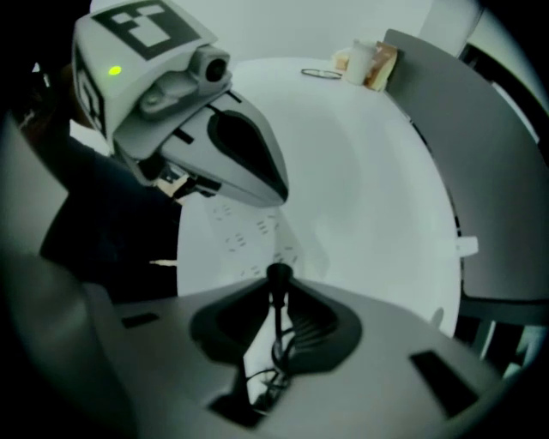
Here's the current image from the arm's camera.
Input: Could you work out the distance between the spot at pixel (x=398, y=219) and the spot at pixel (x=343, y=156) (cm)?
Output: 14
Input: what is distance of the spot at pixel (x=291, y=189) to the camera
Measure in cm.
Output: 19
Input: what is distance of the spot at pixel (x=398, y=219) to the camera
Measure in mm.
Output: 172
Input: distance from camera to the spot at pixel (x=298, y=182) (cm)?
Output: 19
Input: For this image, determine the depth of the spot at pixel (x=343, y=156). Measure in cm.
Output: 21
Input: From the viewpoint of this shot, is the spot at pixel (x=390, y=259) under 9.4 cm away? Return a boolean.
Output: false
